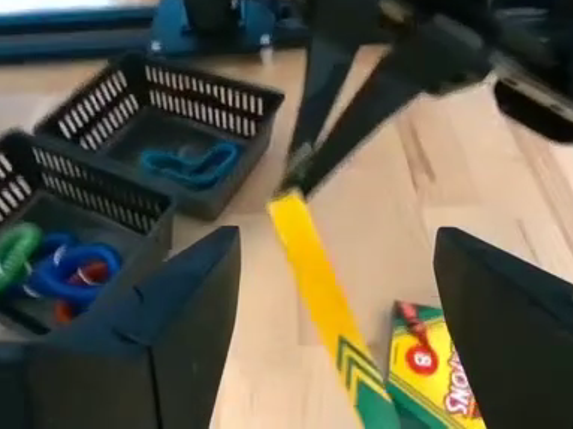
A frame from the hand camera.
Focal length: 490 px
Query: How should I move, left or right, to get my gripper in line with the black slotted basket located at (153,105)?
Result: left
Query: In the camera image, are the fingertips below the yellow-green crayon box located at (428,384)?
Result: no
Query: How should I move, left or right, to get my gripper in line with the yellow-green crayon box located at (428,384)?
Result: right
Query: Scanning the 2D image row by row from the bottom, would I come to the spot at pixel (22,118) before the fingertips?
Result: no
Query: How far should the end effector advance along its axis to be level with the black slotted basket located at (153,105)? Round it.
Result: 33 centimetres
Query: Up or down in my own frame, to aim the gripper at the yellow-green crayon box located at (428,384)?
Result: down
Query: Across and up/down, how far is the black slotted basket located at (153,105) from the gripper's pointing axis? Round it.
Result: left by 14 centimetres, down by 4 centimetres
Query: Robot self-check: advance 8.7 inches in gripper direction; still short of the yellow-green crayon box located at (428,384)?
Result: no
